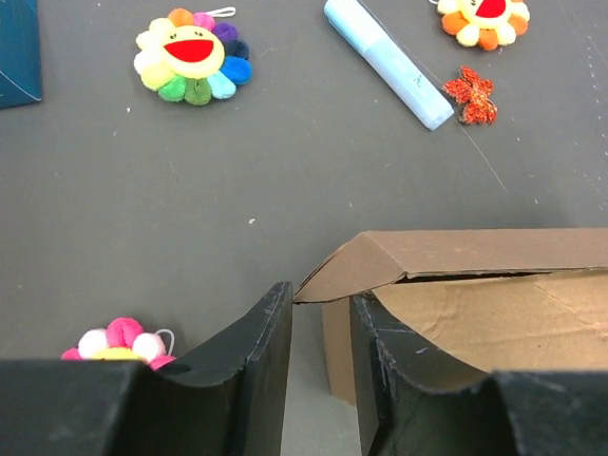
Prompt: farther from camera: pixel (233, 55) than pixel (365, 276)? Return a boolean.
Response: true

Prompt: farther from camera: pixel (387, 258) than pixel (428, 39)? Return a boolean.
Response: false

Prompt: the camera and pixel (482, 19) less than 20 cm apart? Return a boolean.
Response: false

